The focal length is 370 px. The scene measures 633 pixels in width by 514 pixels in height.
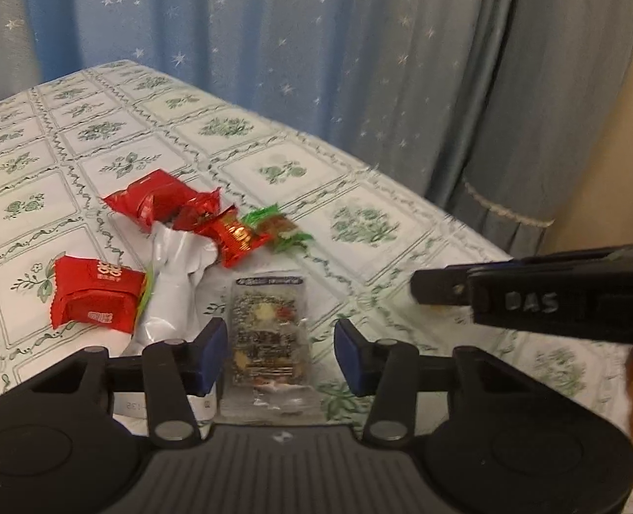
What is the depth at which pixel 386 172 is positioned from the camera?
3.933 ft

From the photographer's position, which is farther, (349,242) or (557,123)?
(557,123)

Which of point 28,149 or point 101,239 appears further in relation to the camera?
point 28,149

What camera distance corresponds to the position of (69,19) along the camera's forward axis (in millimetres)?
436

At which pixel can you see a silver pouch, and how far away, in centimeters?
(176,275), 18.3 centimeters

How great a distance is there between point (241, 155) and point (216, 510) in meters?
0.30

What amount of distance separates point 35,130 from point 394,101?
0.95 m

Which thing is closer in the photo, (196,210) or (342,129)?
(196,210)

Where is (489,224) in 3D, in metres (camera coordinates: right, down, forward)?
(0.551, -0.097, 1.071)

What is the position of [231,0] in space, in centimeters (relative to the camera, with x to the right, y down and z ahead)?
(-15.6, -50.2, 57.6)

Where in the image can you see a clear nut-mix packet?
(267,324)

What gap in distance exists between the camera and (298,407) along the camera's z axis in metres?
0.14

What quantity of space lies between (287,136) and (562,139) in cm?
88.9

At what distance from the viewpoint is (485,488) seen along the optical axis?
0.04 metres

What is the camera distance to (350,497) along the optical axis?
0.05m

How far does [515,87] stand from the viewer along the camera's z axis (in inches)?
32.91

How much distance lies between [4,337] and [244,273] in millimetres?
157

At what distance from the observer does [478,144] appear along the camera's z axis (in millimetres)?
1049

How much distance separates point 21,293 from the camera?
17.4 centimetres
